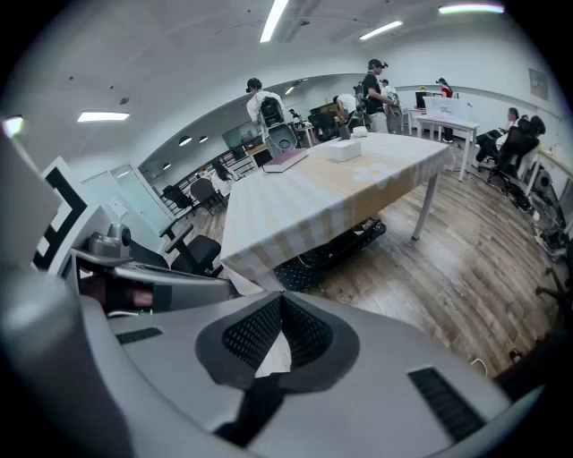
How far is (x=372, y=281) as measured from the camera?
797mm

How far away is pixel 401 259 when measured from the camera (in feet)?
2.663

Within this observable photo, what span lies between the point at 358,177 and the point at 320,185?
136 mm

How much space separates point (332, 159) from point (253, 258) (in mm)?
607

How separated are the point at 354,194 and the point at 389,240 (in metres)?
0.928

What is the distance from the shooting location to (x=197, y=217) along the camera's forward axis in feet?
10.183

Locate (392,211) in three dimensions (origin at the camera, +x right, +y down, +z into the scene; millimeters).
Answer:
(1105, -151, 1170)

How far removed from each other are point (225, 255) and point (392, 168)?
0.630 m

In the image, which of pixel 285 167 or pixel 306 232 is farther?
pixel 285 167

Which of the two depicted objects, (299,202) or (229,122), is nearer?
(299,202)

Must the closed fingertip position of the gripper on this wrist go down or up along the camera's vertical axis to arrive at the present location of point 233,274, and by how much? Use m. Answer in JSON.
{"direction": "down", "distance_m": 0.089}

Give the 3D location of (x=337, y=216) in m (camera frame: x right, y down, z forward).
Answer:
(0.152, -0.027, 0.381)

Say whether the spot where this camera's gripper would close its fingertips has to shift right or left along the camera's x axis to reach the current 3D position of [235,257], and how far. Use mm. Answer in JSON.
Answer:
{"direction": "left", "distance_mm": 131}

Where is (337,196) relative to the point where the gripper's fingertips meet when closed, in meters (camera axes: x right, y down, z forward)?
(0.163, -0.141, 0.272)

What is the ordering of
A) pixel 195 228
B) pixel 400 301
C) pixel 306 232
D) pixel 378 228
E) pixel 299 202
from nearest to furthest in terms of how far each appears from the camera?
pixel 306 232
pixel 299 202
pixel 400 301
pixel 378 228
pixel 195 228

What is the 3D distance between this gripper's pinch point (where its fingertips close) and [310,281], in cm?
80.1

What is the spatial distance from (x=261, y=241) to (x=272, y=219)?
0.084m

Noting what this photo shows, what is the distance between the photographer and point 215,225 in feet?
7.624

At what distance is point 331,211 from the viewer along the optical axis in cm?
36.7

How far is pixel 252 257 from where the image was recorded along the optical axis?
0.367 metres

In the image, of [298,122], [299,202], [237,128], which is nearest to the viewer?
[299,202]

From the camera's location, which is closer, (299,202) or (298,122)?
(299,202)

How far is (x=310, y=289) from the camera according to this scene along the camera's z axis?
0.918 metres

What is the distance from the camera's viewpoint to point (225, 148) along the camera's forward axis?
13.994 ft

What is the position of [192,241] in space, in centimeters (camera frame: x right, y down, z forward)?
(-90.5, 15.5, 116.7)

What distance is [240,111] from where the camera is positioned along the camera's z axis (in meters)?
3.782

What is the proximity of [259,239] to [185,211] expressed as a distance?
14.466 feet
